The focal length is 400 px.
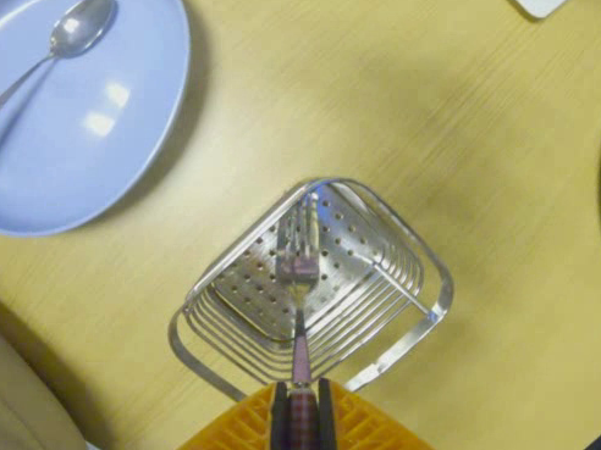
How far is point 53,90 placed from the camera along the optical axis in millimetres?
217

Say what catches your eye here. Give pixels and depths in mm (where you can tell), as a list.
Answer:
- spoon [83, 26]: 207 mm
- wire cutlery holder [313, 283]
- fork [301, 350]
- counter [349, 57]: 235 mm
- blue plate [93, 131]: 224 mm

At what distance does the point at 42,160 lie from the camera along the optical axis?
22.4cm

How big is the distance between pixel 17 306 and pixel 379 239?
277 mm

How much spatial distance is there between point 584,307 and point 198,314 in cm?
30.1

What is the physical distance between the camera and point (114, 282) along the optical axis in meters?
0.249

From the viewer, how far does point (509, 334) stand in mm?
266

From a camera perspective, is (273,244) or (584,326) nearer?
(273,244)

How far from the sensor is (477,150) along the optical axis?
246 millimetres

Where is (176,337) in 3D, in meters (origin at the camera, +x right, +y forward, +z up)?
(-0.083, 0.250, -0.086)

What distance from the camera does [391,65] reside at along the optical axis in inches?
9.32

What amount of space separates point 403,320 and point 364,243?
0.070m

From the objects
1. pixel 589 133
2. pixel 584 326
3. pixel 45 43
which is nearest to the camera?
pixel 45 43

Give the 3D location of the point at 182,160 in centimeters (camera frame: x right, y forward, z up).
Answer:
(-7.4, 24.0, 4.7)

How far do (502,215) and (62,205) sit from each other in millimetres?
293

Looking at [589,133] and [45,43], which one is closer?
[45,43]

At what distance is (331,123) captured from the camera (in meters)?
0.241

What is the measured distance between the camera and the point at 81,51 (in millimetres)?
213
